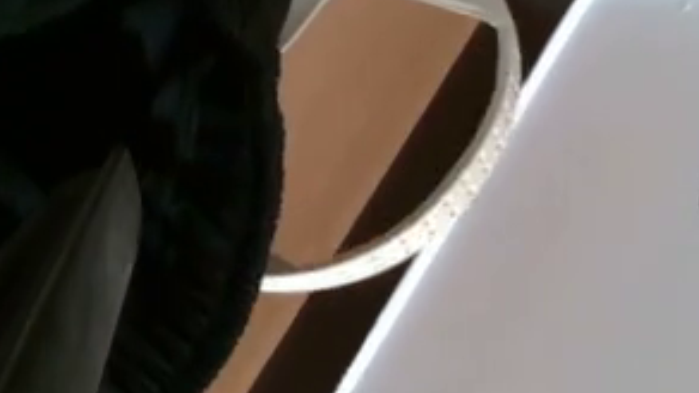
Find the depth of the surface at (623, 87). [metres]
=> 0.691 metres
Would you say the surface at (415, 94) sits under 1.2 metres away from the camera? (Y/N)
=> Y
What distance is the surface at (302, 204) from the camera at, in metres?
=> 0.738 metres
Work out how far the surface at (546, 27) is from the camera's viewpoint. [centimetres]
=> 76.6 centimetres
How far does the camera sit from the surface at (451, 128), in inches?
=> 30.6 inches
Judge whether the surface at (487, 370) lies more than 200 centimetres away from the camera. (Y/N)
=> N
